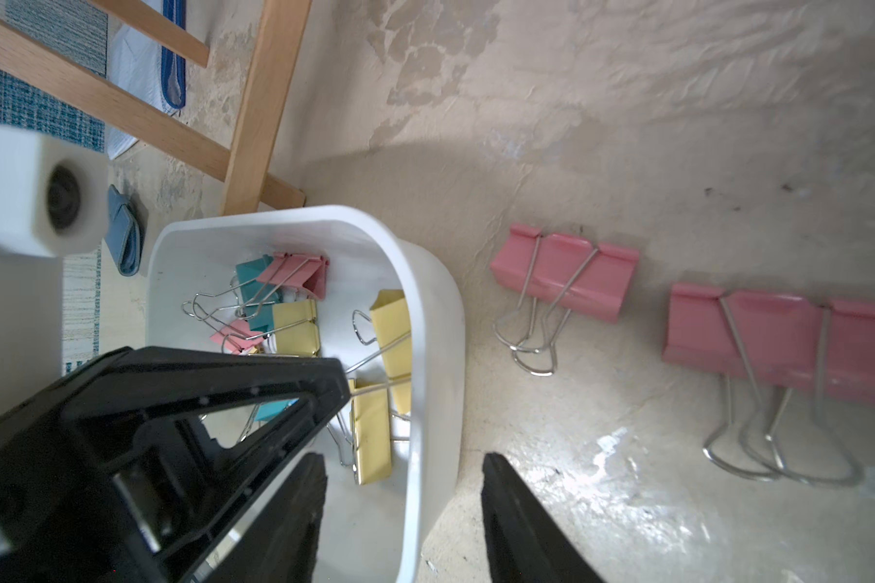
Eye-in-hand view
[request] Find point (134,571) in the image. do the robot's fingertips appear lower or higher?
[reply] higher
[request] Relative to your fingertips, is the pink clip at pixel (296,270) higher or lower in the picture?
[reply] higher
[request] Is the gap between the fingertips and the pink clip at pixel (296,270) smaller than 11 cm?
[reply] no
